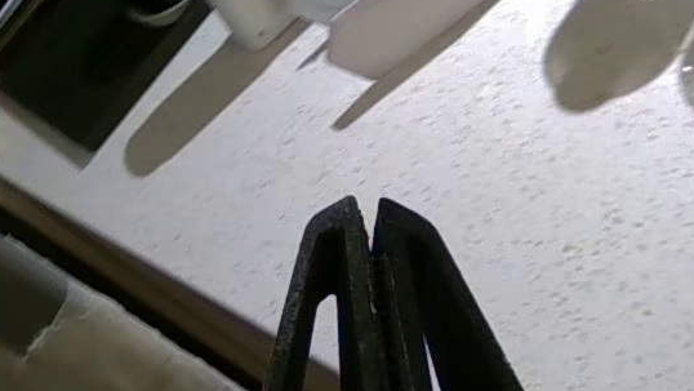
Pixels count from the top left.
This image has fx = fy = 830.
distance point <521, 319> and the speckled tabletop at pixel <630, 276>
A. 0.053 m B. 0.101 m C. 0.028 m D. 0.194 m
A.

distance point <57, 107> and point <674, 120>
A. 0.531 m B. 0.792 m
A.

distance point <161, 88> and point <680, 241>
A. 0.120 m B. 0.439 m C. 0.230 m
B.

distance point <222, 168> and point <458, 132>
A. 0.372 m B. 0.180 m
B.

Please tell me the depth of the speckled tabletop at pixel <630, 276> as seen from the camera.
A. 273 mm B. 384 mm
B.

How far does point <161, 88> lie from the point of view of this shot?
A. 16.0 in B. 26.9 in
B.

